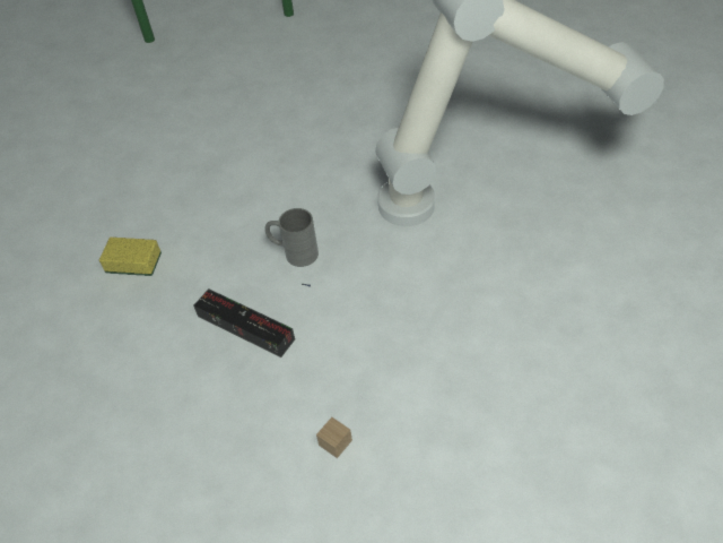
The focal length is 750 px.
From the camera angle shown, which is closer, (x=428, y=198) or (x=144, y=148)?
(x=428, y=198)

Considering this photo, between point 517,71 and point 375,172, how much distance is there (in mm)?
502

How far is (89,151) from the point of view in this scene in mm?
1767

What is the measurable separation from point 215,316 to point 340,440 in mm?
352

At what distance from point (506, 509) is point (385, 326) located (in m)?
0.403

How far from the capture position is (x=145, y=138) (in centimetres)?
178.4

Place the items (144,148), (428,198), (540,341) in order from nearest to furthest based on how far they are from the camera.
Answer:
(540,341), (428,198), (144,148)

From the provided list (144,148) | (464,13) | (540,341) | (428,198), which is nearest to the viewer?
(464,13)

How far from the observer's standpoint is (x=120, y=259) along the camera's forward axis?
149.3cm

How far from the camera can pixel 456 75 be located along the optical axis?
1.333m

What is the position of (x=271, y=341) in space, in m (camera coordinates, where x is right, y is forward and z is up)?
(-0.160, 1.349, -0.124)

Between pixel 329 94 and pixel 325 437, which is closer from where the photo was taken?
pixel 325 437

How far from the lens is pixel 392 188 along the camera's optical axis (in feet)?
4.992

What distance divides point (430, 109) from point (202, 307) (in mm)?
558

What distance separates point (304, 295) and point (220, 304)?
159 millimetres

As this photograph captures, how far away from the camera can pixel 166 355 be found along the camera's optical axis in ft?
4.562

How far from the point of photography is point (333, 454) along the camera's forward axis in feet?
4.045

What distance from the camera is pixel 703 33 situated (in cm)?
192.7

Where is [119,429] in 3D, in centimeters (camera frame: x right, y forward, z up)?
(-41.2, 130.1, -26.8)

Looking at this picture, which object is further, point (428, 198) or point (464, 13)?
point (428, 198)

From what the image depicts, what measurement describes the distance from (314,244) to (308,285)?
0.269 ft

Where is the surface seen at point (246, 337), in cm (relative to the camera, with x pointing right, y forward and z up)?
(-21.0, 138.7, -12.1)

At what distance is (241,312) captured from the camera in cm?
139.4
